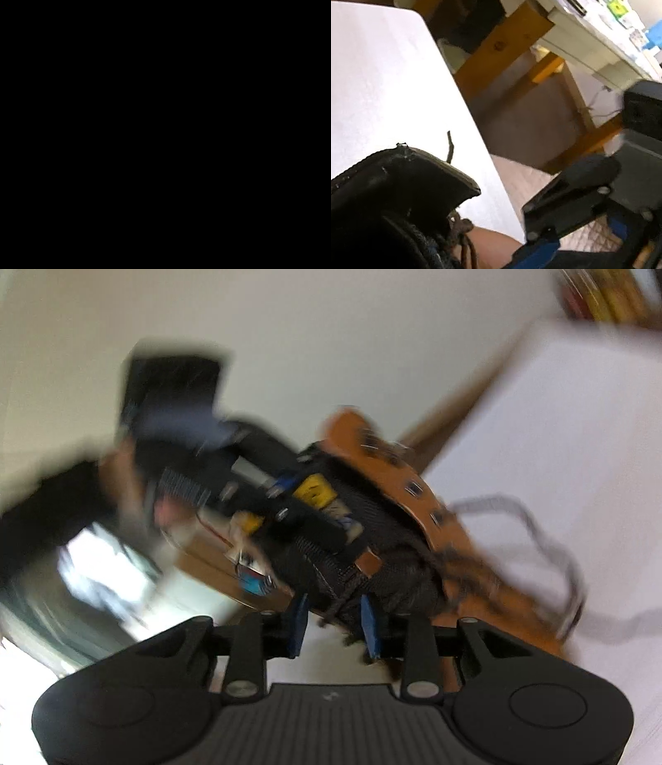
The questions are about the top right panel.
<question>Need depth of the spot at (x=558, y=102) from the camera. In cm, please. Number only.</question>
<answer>223.4</answer>
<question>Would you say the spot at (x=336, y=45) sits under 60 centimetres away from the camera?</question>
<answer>yes</answer>
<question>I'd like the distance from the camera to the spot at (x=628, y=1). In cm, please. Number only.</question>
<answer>227.0</answer>
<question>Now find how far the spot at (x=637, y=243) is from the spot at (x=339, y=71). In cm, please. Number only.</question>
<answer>31.9</answer>
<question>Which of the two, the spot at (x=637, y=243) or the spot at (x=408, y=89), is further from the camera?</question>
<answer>spot at (x=408, y=89)</answer>
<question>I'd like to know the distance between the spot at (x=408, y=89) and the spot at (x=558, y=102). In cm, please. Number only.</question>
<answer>193.5</answer>
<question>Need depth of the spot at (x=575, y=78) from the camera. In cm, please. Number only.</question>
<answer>244.3</answer>
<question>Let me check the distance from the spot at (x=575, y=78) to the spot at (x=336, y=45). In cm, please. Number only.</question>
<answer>225.8</answer>
